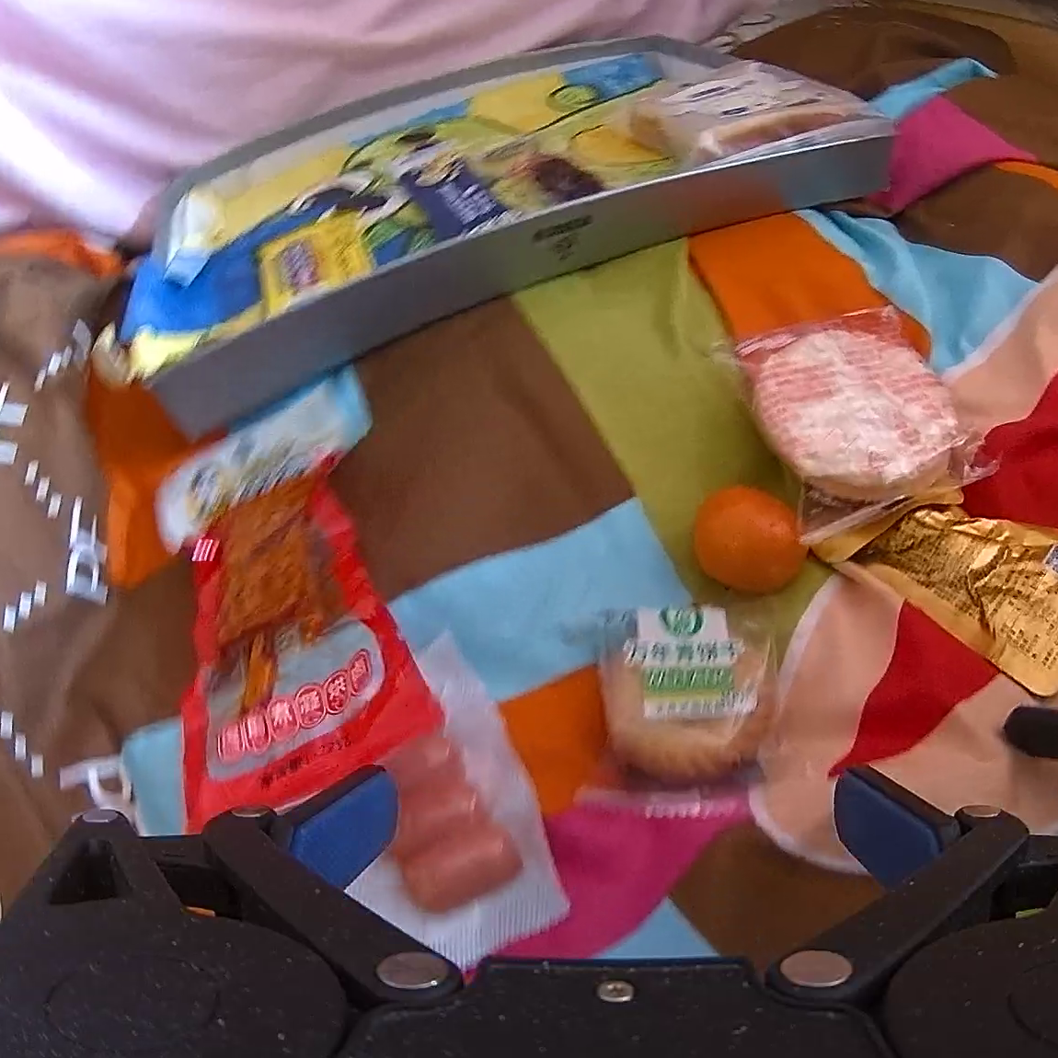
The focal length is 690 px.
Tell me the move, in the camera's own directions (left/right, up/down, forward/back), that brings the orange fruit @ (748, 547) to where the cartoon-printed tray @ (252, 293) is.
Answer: 215 mm to the left, then 132 mm up, then 65 mm forward
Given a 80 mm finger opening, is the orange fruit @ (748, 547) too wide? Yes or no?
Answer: no
